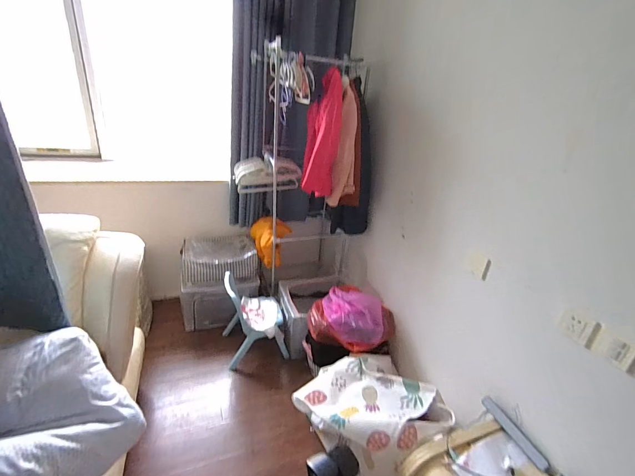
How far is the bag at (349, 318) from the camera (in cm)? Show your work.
Endpoints: (324, 317), (383, 317)
Real size: about 34.3 cm
Size in the image = 383 - 324 = 59 px
Focal length: about 320 px
Distance = focal length * real size / size in the image = 320 * 34.3 / 59 = 186.0 cm
